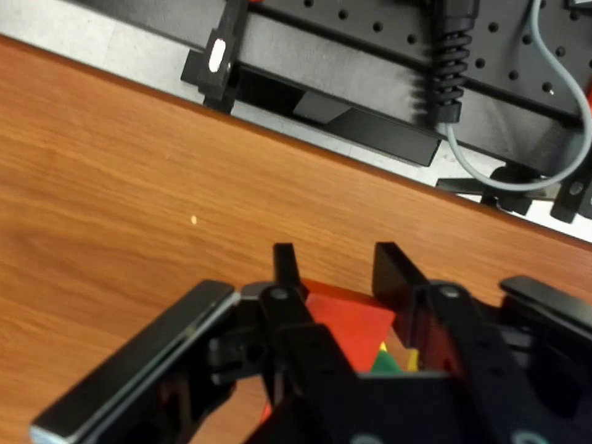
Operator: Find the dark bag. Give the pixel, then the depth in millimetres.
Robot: I'd need a view that shows the dark bag, and this one doesn't.
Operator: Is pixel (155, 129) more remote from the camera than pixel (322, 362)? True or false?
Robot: true
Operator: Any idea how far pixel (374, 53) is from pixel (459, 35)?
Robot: about 56 mm
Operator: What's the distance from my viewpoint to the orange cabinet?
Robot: This image doesn't seem to have an orange cabinet in it.
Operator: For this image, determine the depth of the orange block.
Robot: about 153 mm
